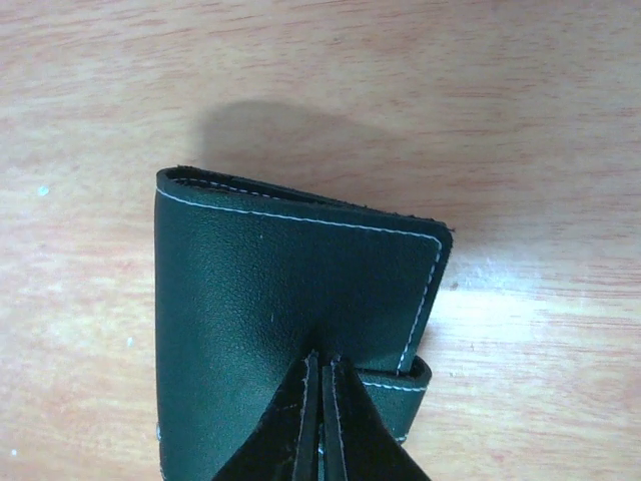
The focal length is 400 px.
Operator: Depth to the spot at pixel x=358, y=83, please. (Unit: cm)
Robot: 9.6 cm
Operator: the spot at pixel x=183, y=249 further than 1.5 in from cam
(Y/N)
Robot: Y
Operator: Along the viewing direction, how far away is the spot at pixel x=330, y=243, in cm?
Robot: 9.1 cm
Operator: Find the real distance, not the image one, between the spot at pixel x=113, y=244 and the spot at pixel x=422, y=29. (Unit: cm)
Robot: 11.3 cm
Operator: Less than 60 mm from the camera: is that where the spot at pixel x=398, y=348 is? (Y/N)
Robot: N
